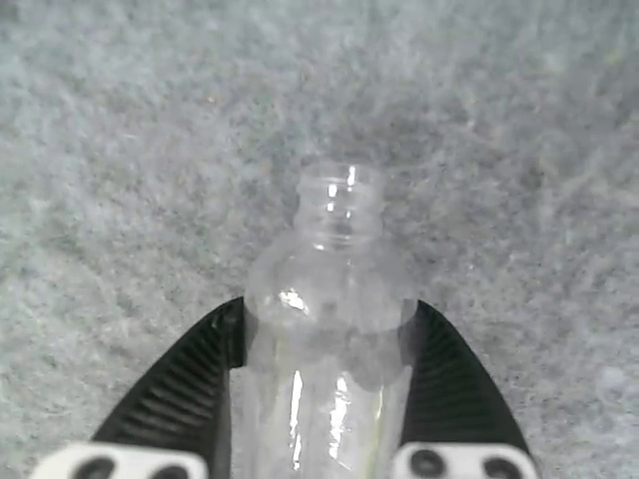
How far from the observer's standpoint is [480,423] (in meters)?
0.085

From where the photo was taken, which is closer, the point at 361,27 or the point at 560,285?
the point at 361,27

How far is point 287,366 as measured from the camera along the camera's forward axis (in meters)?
0.129

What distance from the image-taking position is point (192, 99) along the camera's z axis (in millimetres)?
111

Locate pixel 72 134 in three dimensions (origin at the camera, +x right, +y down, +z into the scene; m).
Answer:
(-0.066, -0.027, 0.116)

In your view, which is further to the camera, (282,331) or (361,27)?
(282,331)

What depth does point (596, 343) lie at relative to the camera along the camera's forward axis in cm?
13.7

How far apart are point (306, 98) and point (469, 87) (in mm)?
39

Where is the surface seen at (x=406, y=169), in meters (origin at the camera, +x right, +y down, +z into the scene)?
(0.020, -0.018, 0.115)

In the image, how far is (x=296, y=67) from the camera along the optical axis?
0.350 feet

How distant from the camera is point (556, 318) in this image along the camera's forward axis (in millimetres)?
134

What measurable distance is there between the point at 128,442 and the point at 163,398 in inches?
0.46

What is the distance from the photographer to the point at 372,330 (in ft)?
0.404

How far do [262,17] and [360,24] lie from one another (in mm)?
23

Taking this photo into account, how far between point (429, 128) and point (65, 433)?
0.522 feet

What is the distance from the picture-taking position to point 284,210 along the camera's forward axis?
120 millimetres

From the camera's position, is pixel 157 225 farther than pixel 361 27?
Yes
